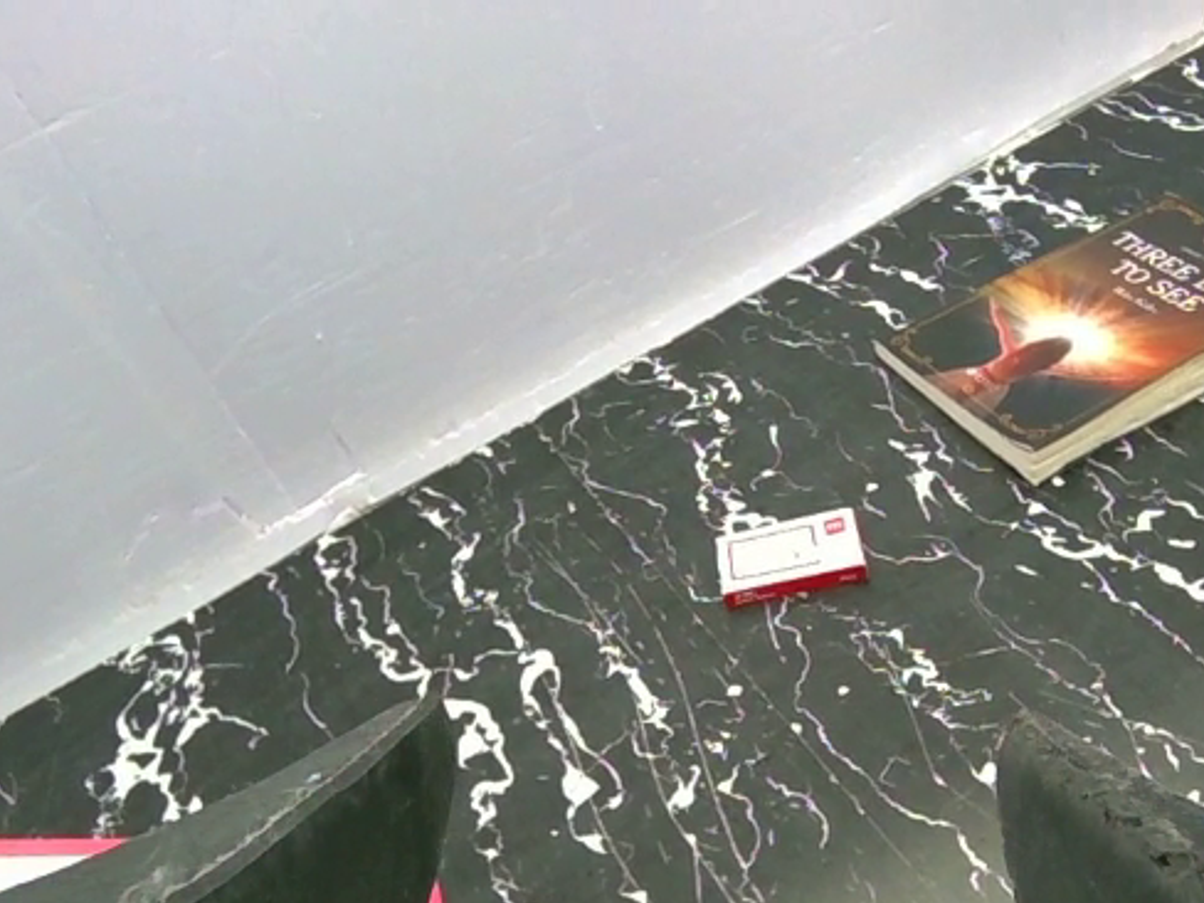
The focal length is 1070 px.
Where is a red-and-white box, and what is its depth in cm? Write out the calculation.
Pixel: (793, 556)
Edges: (720, 571), (860, 543)
Size in pixels = √((860 - 720)² + (571 - 543)²) = 143 px
Actual size ≈ 6.8 cm
Depth = focal length × actual size / size in pixels = 1070 × 6.8 / 143 = 50.9 cm
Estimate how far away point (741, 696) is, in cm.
47.5
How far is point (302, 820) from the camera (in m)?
0.101
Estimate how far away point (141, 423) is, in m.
0.558
